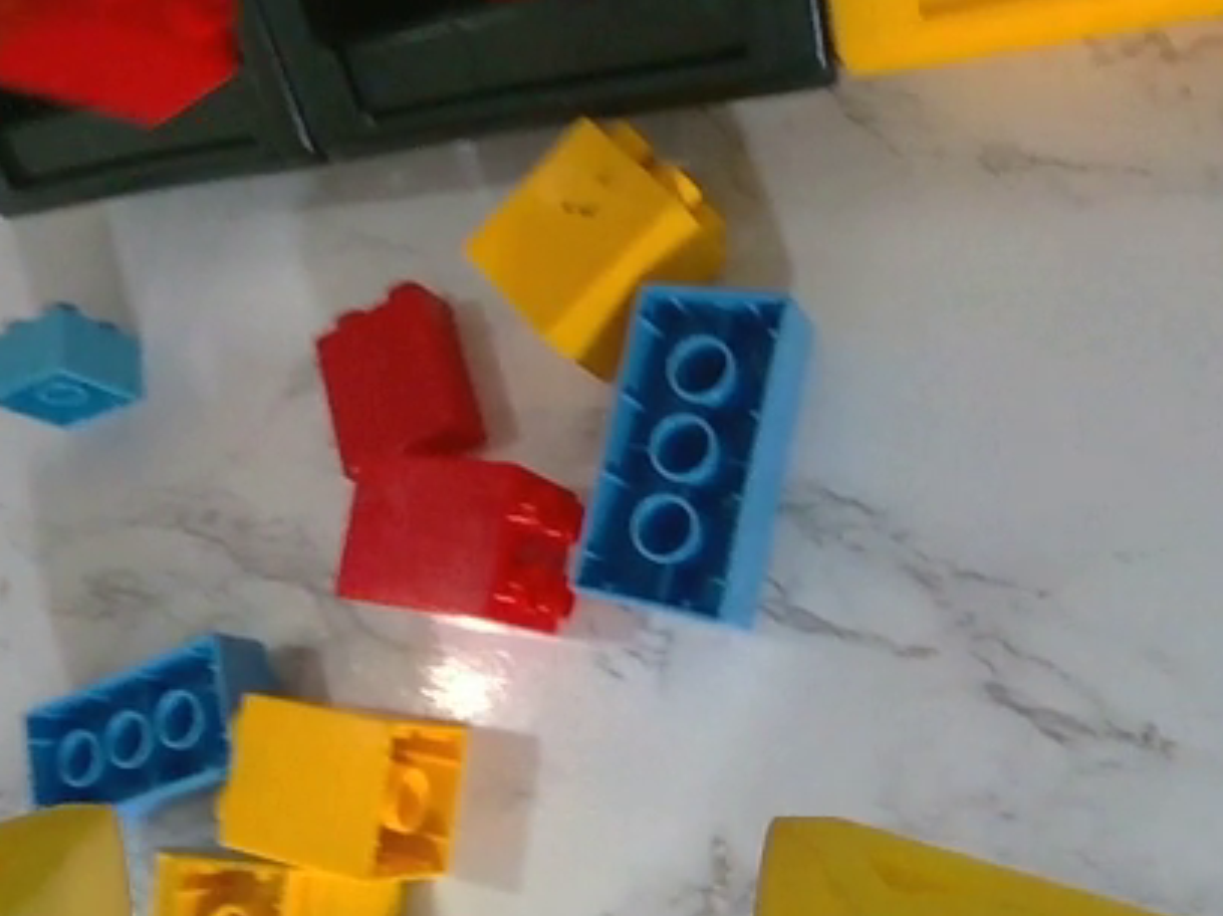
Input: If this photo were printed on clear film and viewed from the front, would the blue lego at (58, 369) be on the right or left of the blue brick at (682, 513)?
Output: Left
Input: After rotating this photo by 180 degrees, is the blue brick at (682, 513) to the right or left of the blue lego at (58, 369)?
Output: Left
